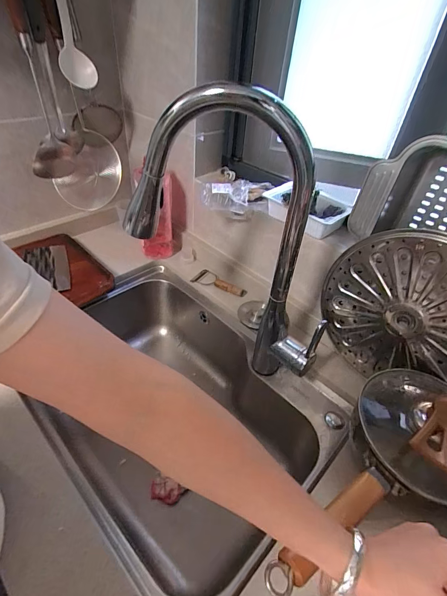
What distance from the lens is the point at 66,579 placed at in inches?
14.12

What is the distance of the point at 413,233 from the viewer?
0.466 m

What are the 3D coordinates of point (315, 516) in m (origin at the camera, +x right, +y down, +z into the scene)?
(0.075, 0.176, 0.257)

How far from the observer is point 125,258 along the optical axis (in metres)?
0.812

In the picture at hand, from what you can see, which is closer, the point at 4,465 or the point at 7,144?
the point at 4,465

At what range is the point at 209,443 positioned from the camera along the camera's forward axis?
0.825 feet

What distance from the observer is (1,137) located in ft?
2.238

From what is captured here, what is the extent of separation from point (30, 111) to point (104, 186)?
21.1 cm

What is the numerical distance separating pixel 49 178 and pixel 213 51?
477 mm

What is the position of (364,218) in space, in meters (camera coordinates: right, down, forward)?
(0.227, -0.128, 0.512)

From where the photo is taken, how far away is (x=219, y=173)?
0.765 meters

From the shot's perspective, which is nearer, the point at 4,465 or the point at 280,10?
the point at 4,465

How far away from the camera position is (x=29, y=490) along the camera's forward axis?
0.415m

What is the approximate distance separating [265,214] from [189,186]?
238mm

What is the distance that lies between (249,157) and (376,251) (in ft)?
1.527

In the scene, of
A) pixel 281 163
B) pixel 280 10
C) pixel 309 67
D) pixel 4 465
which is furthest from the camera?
pixel 281 163

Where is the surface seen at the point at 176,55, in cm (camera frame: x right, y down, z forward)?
(-9.8, -50.3, 65.8)

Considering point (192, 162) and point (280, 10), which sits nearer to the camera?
point (280, 10)

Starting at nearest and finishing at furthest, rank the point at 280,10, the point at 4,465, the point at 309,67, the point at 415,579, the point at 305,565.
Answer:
1. the point at 415,579
2. the point at 305,565
3. the point at 4,465
4. the point at 280,10
5. the point at 309,67

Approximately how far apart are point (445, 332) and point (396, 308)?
7.4cm

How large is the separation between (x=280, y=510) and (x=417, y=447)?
0.613 feet

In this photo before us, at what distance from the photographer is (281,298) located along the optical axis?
0.500 metres

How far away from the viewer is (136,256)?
2.678 ft
